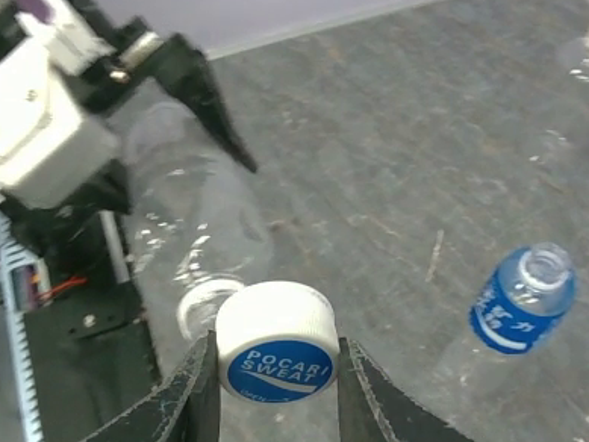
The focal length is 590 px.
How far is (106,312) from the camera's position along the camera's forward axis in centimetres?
60.1

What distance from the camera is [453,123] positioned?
74.5cm

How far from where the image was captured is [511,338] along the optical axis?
44.4 cm

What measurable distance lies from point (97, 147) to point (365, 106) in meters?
0.578

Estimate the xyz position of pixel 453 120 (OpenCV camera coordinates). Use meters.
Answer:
(0.197, -0.124, 0.748)

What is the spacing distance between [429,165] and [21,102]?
0.561 metres

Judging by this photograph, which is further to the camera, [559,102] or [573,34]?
[573,34]

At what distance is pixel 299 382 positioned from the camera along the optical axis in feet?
0.448

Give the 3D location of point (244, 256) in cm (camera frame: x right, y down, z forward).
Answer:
(-2.1, 1.5, 24.4)

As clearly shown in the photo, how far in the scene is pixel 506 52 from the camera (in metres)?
0.812

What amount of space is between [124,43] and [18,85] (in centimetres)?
6.3

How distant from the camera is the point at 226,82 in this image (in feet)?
2.589

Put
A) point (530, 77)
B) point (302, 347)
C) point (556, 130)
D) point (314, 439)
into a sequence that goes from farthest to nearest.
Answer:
1. point (530, 77)
2. point (556, 130)
3. point (314, 439)
4. point (302, 347)

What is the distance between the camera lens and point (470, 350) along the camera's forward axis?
58.2cm

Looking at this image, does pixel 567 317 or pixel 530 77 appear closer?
pixel 567 317

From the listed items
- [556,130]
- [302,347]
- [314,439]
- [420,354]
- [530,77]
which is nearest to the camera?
[302,347]

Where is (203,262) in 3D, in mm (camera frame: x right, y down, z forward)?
(-37, 17, 238)

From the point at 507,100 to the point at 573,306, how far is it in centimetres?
28.8

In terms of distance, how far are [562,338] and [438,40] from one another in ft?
1.448

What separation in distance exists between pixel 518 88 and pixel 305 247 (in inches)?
14.28

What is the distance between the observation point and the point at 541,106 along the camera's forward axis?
759 mm

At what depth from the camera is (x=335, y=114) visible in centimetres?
75.6

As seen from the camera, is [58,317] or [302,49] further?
[302,49]
